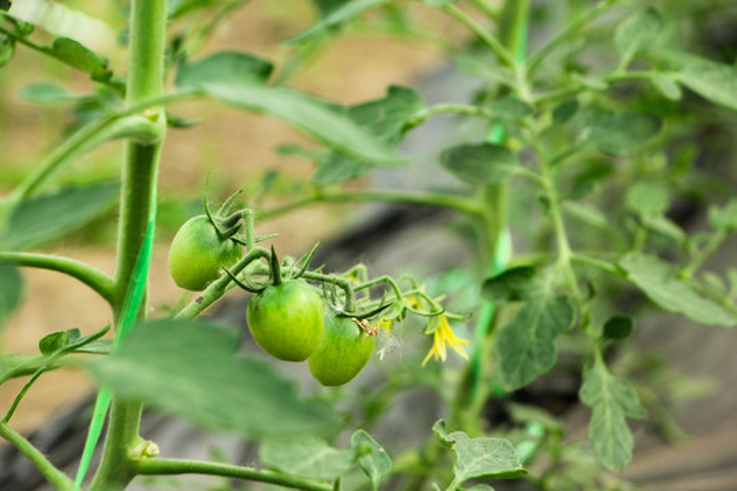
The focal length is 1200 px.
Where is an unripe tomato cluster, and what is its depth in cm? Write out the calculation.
Location: (276, 306)
Opposite edges: (175, 237), (360, 368)
Size in the image = √((360 − 175)² + (368 − 237)²) = 227 px
Real size ≈ 11.6 cm
Distance from the camera = focal length × real size / size in the image = 1200 × 11.6 / 227 = 61.3 cm
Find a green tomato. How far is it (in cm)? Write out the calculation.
Location: (287, 319)
Opposite edges: (275, 285), (302, 360)
Size in the image = √((302 − 275)² + (360 − 285)²) = 80 px
Real size ≈ 3.8 cm
Distance from the camera = focal length × real size / size in the image = 1200 × 3.8 / 80 = 57.0 cm
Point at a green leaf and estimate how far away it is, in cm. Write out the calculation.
Location: (208, 382)
Opposite edges: (90, 360), (336, 423)
Size in the image = √((336 − 90)² + (423 − 360)²) = 254 px
Real size ≈ 9.7 cm
Distance from the camera = focal length × real size / size in the image = 1200 × 9.7 / 254 = 45.8 cm
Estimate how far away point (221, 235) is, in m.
0.61
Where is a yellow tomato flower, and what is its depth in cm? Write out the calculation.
Location: (445, 341)
Opposite edges: (436, 360), (449, 323)
Size in the image = √((449 − 436)² + (360 − 323)²) = 39 px
Real size ≈ 2.2 cm
Distance from the camera = focal length × real size / size in the image = 1200 × 2.2 / 39 = 67.7 cm
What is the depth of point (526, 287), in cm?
80.1
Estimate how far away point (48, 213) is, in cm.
59.2
